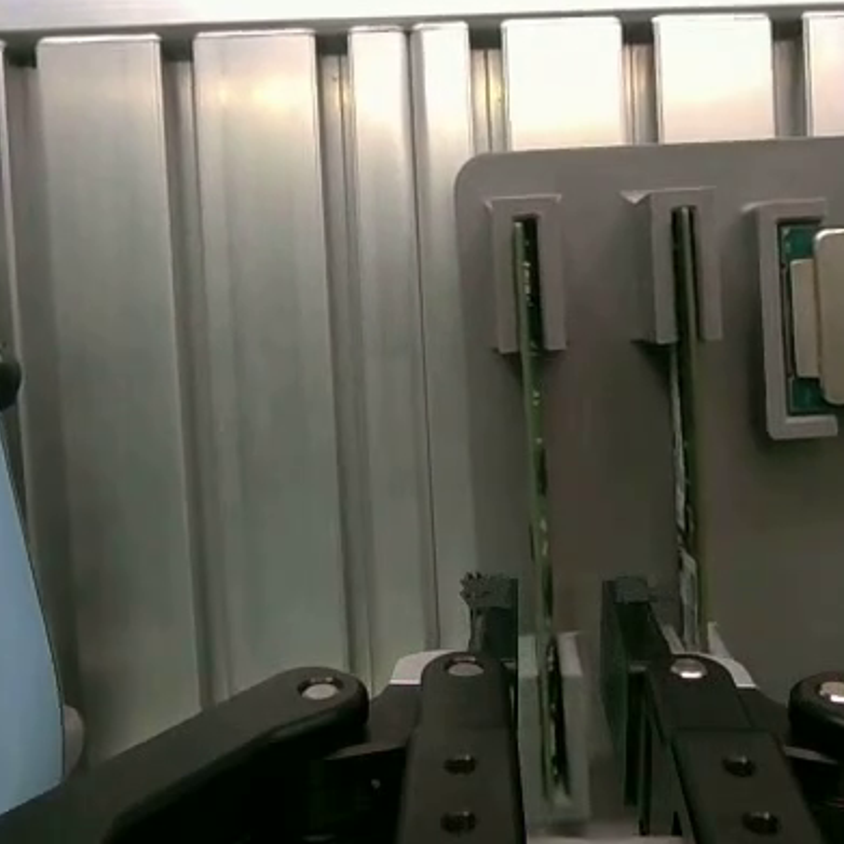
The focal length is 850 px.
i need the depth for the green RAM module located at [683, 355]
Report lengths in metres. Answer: 0.20
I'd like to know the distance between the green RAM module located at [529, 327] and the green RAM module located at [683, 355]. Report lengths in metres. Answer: 0.04
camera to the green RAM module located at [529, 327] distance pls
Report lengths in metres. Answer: 0.20
